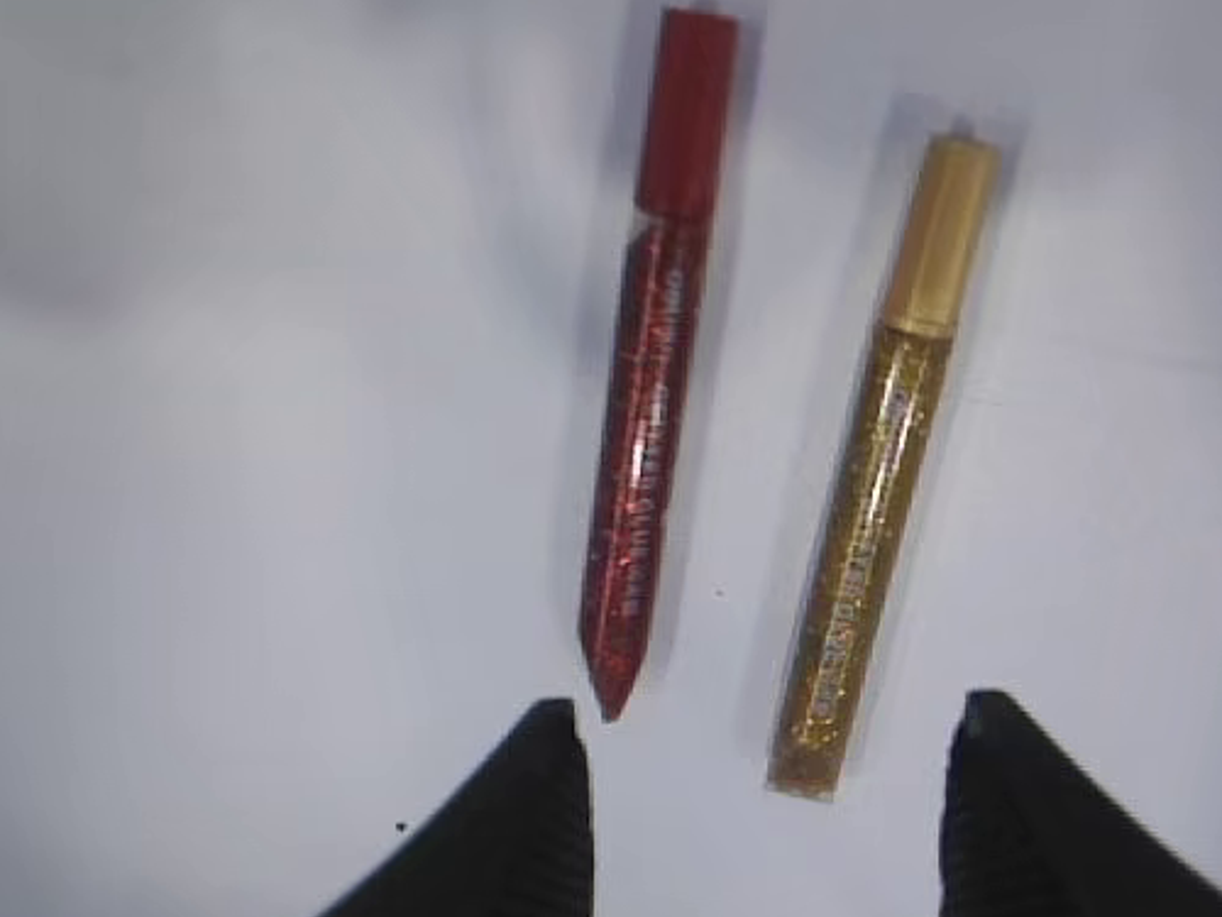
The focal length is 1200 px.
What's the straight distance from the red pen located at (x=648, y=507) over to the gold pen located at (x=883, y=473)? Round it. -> The distance is about 0.04 m.
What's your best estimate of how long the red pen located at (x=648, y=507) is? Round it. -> It's about 0.13 m long.
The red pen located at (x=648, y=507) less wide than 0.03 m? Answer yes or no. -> yes
